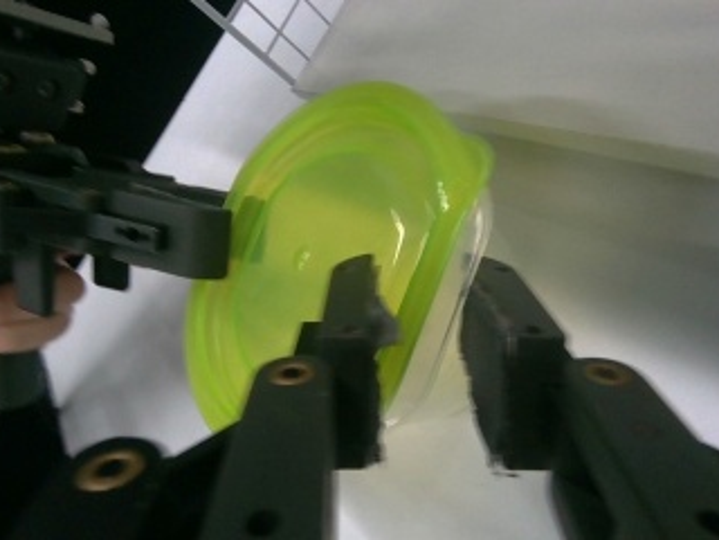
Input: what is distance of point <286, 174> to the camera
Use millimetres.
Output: 160 millimeters
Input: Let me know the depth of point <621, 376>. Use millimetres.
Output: 68 millimeters
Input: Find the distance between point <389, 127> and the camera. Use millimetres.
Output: 125 millimeters
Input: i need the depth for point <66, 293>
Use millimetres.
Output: 207 millimeters
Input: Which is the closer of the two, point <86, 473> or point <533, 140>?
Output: Point <86, 473>
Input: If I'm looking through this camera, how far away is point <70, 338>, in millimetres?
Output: 397 millimeters
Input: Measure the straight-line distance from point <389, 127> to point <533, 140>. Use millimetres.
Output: 72 millimeters
